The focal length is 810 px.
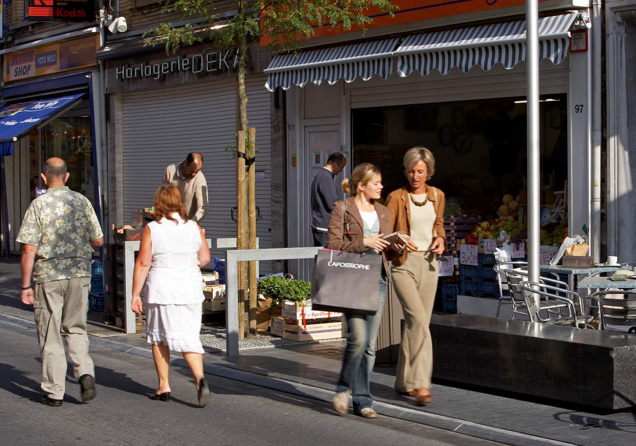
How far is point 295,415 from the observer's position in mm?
6359

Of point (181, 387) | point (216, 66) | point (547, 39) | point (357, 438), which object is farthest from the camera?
point (216, 66)

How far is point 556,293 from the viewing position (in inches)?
366

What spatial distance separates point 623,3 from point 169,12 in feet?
30.6

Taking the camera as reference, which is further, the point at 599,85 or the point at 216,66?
the point at 216,66

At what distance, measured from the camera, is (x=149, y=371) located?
8.02m

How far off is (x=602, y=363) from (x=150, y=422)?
3.37m

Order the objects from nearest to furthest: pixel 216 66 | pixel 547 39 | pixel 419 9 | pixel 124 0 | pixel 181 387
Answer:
pixel 181 387 → pixel 547 39 → pixel 419 9 → pixel 216 66 → pixel 124 0

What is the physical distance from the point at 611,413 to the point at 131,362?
481 centimetres

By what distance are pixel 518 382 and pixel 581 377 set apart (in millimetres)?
564

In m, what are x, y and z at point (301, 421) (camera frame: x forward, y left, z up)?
(6.16, 0.12, -1.51)

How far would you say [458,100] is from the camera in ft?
37.4

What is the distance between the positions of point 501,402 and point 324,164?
24.1 feet

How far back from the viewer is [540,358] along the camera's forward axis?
20.7 feet

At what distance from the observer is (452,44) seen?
10.4 meters

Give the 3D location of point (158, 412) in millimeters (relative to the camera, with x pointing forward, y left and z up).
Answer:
(6414, 1257, -1492)

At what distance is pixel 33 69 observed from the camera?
2034 cm

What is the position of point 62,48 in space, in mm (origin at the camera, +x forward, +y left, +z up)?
(19297, 6063, 4150)

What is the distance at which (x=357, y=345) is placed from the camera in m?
5.95

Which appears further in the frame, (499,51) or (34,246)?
(499,51)

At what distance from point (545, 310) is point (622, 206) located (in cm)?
155

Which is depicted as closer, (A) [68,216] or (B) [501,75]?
(A) [68,216]

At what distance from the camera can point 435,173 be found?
470 inches
